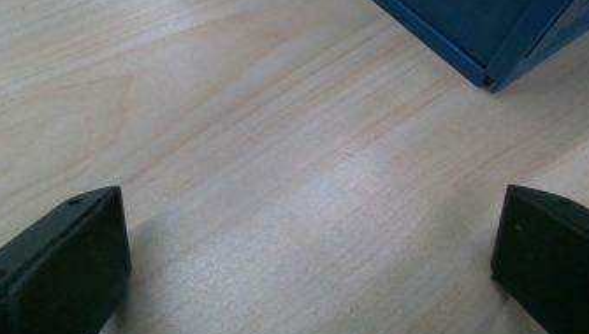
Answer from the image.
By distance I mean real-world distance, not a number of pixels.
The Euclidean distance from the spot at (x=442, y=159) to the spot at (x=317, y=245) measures 4.7 cm.
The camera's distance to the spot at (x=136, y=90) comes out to 12.5 cm.
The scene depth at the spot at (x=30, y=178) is 10.8 cm.
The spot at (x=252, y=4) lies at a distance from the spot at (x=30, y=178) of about 9.8 cm.
